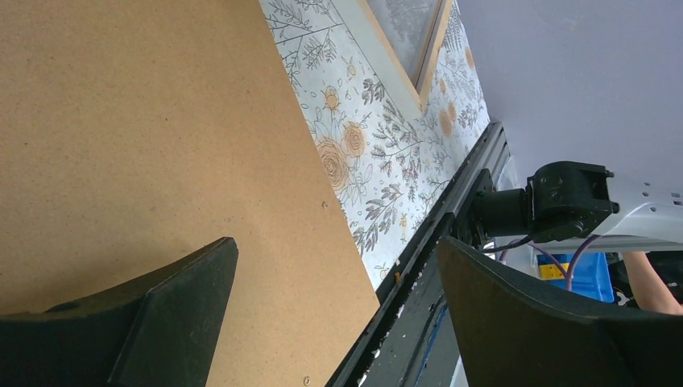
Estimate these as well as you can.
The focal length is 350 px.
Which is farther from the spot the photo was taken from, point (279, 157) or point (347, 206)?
Point (347, 206) sits farther back.
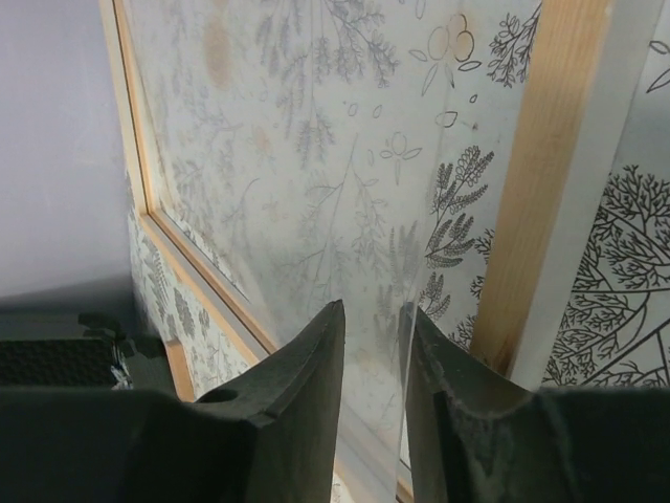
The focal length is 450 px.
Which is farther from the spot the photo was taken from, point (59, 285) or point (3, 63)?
Point (59, 285) sits farther back.
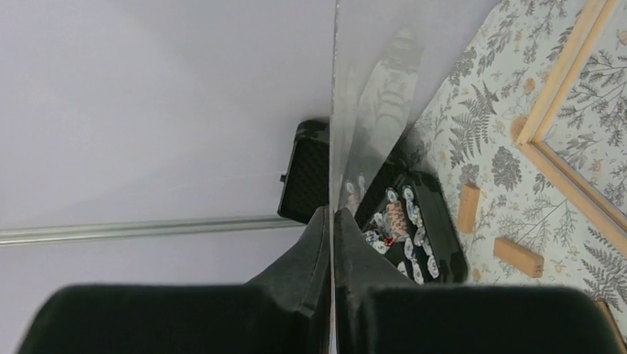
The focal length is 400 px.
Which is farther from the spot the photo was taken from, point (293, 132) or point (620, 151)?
Point (293, 132) sits farther back.
